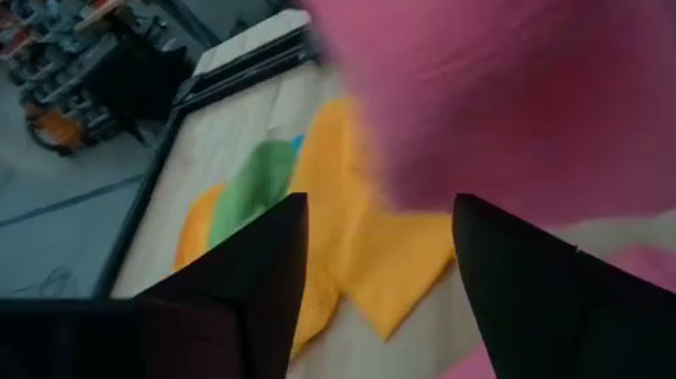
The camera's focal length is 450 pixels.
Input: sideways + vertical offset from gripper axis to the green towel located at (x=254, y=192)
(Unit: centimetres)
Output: 11.3 cm to the left, 16.2 cm down.
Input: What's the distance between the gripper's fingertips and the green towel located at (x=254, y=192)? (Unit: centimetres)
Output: About 39.1 cm.
